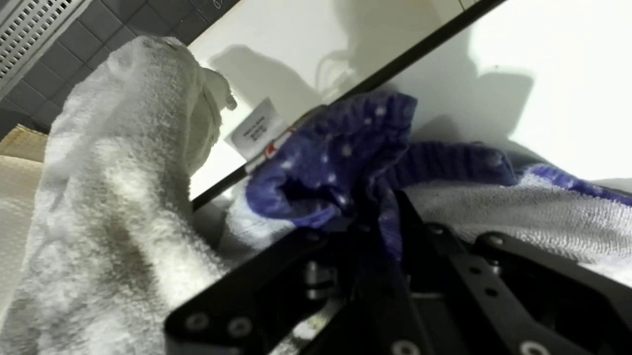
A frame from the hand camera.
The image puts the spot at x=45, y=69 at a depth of 64.5 centimetres.
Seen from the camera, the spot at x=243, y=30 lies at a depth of 63.1 centimetres.
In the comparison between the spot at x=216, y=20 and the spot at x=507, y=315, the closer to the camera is the spot at x=507, y=315.
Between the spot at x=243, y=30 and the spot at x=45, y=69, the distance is 36.2 centimetres.
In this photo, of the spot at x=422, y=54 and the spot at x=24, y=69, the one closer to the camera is the spot at x=422, y=54.
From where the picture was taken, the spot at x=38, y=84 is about 65.9 centimetres away.
